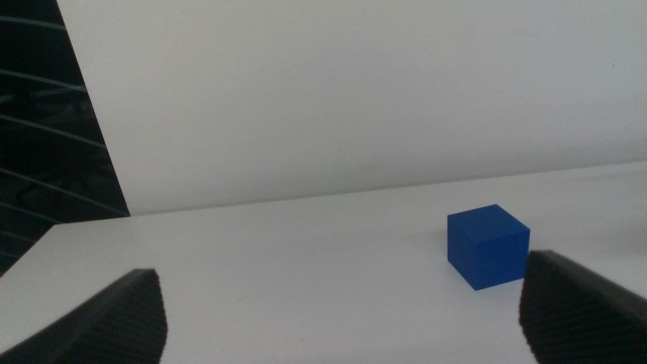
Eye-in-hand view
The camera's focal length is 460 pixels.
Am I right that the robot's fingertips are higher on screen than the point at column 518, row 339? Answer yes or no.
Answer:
yes
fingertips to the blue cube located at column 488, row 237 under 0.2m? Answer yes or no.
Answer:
no
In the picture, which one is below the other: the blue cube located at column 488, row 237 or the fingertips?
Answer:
the fingertips
